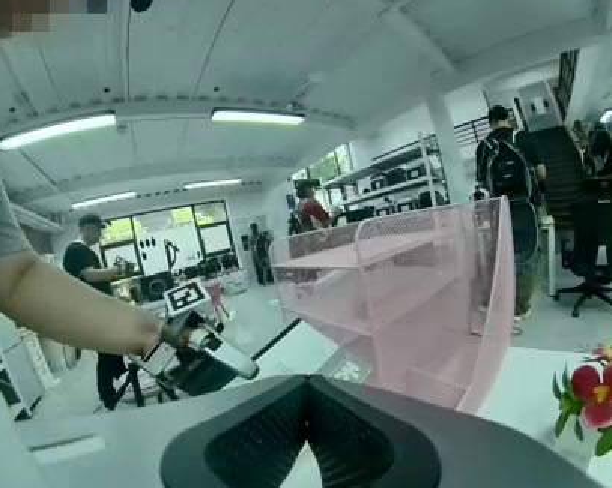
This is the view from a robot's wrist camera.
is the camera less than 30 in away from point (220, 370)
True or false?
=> True.
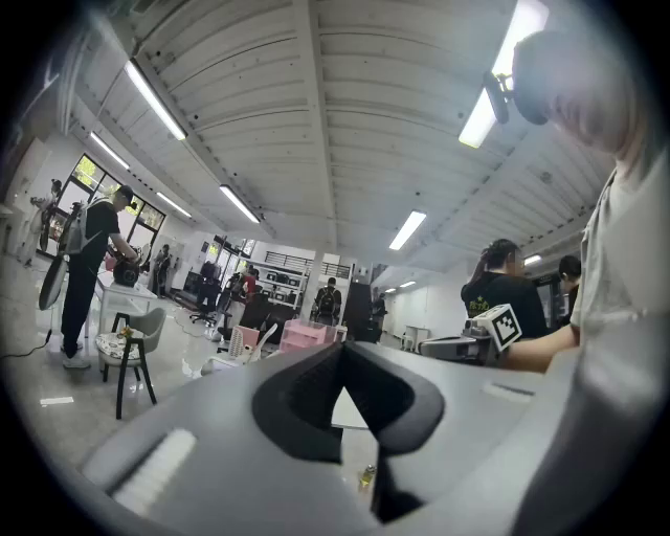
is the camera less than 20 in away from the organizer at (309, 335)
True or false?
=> False.
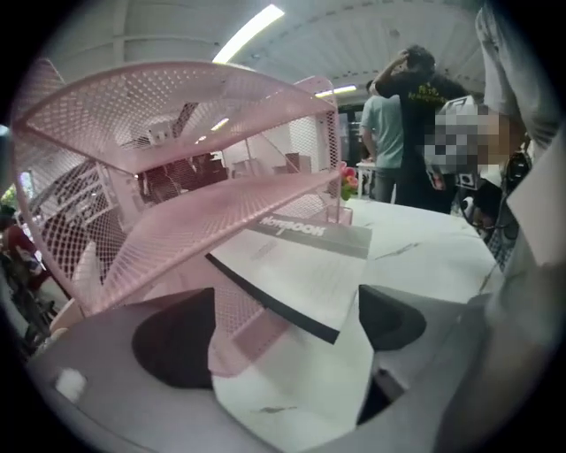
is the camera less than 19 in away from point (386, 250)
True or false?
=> True.
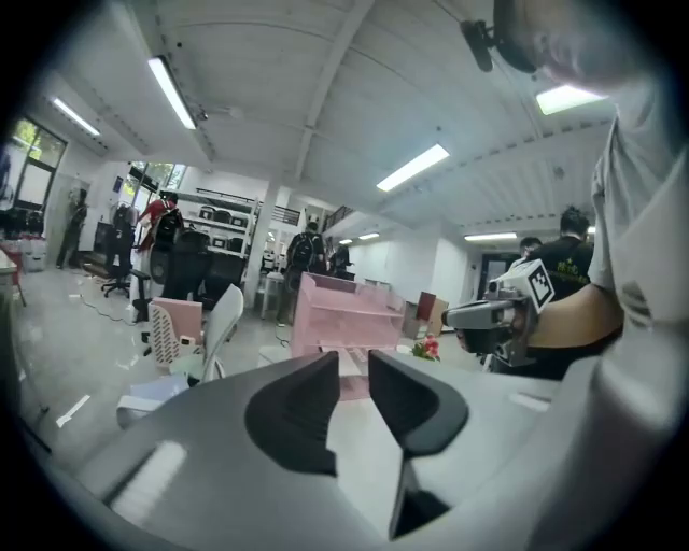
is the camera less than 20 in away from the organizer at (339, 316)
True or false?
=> True.
